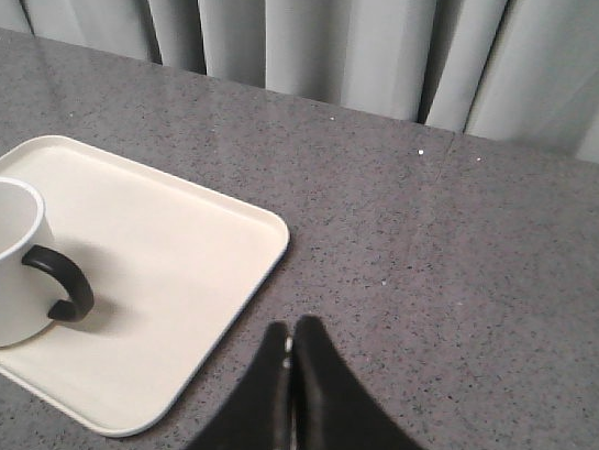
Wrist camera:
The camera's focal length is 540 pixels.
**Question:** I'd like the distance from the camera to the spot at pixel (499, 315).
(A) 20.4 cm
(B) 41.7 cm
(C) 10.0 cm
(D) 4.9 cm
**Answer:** B

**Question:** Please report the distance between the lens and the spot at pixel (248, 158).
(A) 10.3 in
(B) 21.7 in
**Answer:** B

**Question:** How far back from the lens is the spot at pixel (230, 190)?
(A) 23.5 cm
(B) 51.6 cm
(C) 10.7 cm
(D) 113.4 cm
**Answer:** B

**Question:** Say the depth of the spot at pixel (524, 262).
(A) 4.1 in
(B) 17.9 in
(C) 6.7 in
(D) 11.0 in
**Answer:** B

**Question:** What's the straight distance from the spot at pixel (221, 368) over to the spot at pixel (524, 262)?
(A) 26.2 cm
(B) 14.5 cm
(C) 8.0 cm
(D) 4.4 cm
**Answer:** A

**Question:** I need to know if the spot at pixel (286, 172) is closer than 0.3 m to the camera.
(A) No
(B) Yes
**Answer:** A

